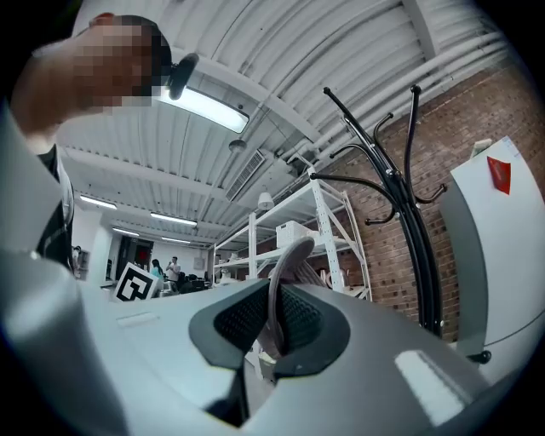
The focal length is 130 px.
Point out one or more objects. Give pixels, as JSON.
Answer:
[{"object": "cap", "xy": [285, 266]}]

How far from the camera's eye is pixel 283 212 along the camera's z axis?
1291 millimetres

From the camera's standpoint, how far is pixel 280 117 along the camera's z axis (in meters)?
1.305

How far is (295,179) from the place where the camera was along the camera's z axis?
187.5 cm

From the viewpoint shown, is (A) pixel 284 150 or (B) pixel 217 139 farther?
(A) pixel 284 150

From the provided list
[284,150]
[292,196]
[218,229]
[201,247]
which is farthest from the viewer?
[201,247]

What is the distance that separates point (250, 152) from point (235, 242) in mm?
1587

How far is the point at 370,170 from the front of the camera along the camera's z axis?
113.1 centimetres

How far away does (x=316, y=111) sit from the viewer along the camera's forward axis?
122.5cm

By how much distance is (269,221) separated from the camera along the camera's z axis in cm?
149.1

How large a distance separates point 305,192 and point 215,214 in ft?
10.541

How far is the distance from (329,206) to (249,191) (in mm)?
1309

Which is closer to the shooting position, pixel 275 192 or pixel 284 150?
pixel 284 150

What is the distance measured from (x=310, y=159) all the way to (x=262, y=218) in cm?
106.8

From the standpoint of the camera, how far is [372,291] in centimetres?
89.1

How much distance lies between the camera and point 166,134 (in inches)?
48.38

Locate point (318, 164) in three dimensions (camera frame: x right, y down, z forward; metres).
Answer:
(0.579, -0.687, 1.582)

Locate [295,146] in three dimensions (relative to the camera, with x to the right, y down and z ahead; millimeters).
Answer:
(259, -913, 1528)
